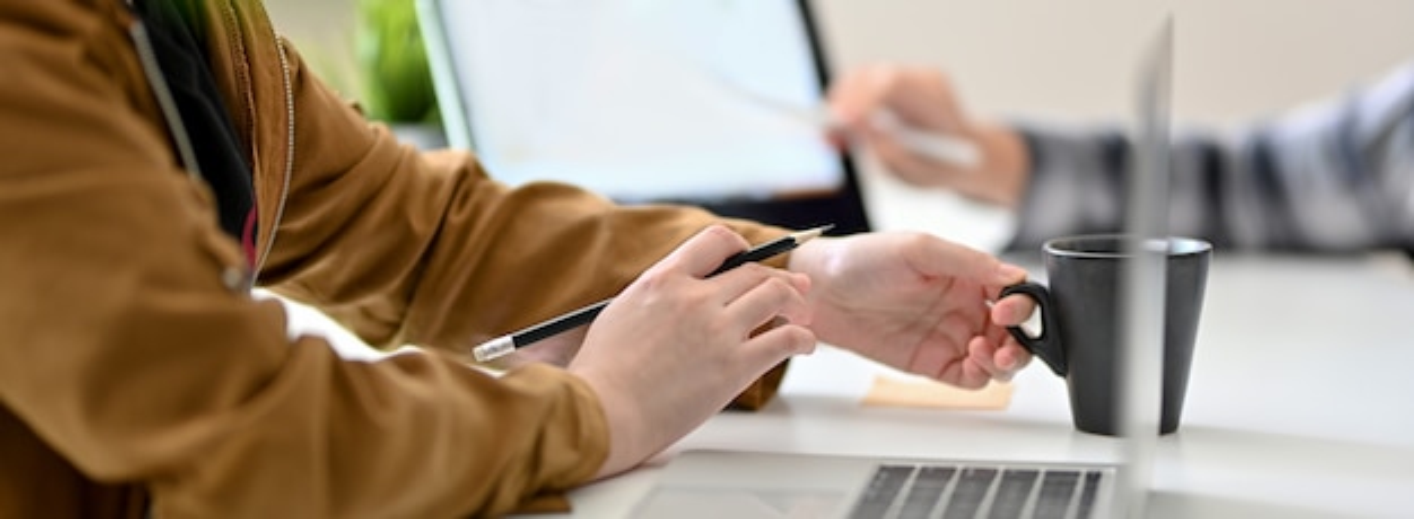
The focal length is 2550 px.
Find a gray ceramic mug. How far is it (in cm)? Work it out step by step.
Location: (1098, 330)
Opposite edges: (1083, 429), (1132, 238)
Span in pixels = √((1132 - 1083)² + (429 - 238)²) = 197 px
Real span ≈ 10.5 cm
Depth = focal length × real span / span in pixels = 2550 × 10.5 / 197 = 135.9 cm
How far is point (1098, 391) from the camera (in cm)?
135.6
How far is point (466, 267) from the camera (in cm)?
150.3
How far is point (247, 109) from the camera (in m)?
1.30
